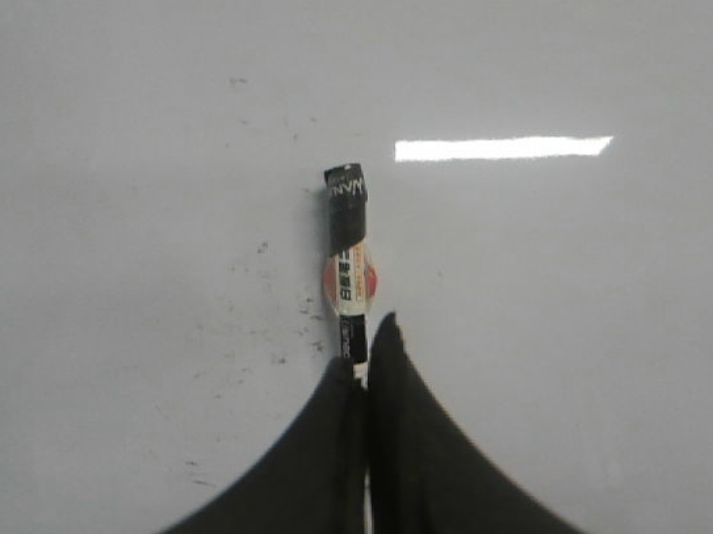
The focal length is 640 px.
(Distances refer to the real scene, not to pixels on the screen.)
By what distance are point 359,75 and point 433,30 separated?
0.046 meters

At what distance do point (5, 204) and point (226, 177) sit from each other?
0.400 ft

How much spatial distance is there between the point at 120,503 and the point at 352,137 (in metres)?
0.254

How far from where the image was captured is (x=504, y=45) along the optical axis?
34.5 centimetres

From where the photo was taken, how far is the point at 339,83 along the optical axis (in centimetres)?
35.0

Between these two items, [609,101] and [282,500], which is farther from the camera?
[609,101]

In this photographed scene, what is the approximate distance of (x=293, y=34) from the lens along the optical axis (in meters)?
0.346

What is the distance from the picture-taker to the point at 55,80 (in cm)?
35.1

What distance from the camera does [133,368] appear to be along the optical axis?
377 millimetres

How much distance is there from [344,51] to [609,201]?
0.556 ft

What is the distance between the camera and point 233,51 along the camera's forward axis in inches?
13.69

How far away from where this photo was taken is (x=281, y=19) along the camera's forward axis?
344 millimetres

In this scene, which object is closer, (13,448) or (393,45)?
(393,45)

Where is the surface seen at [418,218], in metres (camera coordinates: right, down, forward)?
(0.035, -0.027, 0.362)

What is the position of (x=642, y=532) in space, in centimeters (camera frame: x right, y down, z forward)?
(17.2, 15.9, 38.9)

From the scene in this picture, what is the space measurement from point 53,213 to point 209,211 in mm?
86

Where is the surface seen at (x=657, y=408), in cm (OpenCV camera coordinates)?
(17.7, 8.3, 37.8)

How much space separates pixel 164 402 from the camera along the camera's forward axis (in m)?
0.380

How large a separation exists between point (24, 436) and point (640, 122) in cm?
39.3

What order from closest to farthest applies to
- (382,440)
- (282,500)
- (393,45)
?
(282,500), (382,440), (393,45)

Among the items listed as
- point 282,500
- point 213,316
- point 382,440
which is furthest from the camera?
point 213,316

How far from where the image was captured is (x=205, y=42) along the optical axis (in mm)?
347
